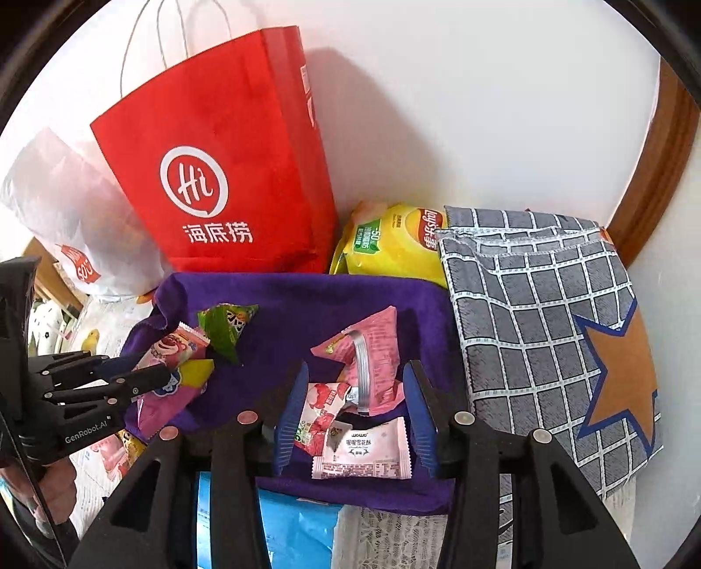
the snack packets at (359, 446) depth: 7.3 inches
nearer to lens (the spot at pixel (289, 389) / the red-and-white strawberry packet at (322, 412)): The spot at pixel (289, 389)
the cloth at (306, 306) distance to camera: 11.3 inches
the paper bag at (218, 174) z-depth: 7.6 inches
distance from camera to the spot at pixel (442, 373): 7.9 inches
viewer distance to the spot at pixel (303, 124): 7.6 inches
d(the paper bag at (218, 174), the snack packets at (359, 446)): 9.9 inches
the spot at pixel (408, 96) distance to camera: 8.6 inches
